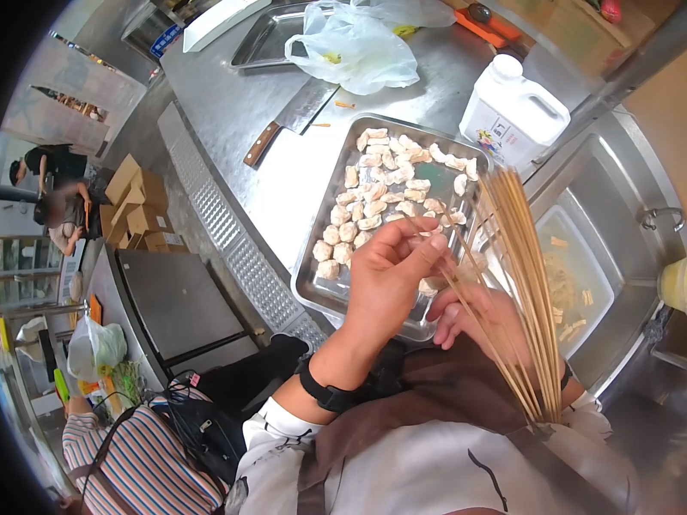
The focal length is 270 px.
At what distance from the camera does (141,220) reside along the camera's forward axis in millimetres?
1461

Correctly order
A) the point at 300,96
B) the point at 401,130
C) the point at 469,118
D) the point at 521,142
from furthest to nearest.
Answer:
the point at 300,96 > the point at 401,130 > the point at 469,118 > the point at 521,142

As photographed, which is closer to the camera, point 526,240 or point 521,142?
point 526,240

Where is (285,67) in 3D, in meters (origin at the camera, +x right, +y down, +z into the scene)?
(-0.184, -0.524, 0.586)

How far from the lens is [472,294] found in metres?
0.23

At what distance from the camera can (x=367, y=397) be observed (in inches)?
10.02

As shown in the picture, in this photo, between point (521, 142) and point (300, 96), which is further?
point (300, 96)

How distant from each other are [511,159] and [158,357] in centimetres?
125.7

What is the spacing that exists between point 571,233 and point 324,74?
0.76 m

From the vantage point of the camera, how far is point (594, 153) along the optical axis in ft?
1.40

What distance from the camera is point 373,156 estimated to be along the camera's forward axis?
502 millimetres

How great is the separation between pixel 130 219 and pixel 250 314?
3.747 ft

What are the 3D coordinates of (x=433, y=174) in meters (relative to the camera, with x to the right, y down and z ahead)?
(0.177, -0.167, 0.489)

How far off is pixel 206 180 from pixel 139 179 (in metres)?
0.60

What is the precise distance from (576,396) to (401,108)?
626mm

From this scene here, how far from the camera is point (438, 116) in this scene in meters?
0.49

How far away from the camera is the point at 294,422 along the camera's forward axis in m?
0.26

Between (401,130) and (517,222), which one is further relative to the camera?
(401,130)

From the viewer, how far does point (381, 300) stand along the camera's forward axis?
0.22 metres

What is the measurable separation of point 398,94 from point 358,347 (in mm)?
542

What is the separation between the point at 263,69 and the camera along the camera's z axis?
59.7 centimetres

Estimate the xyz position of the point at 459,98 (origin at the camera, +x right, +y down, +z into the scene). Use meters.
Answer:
(0.249, -0.366, 0.480)

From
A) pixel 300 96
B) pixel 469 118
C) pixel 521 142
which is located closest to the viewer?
pixel 521 142
